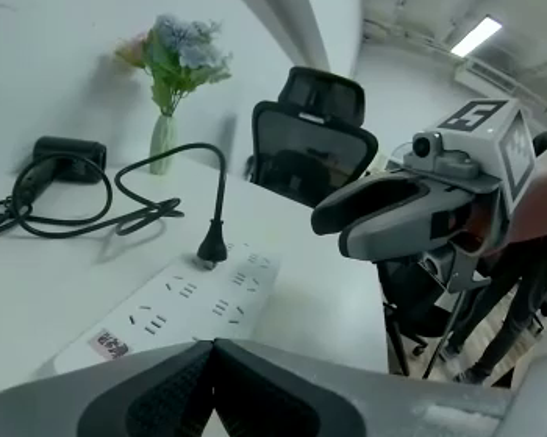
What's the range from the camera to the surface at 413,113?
4.107m

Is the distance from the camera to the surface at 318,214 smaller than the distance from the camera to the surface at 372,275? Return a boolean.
True

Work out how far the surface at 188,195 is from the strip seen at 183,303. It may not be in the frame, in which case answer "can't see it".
0.293m

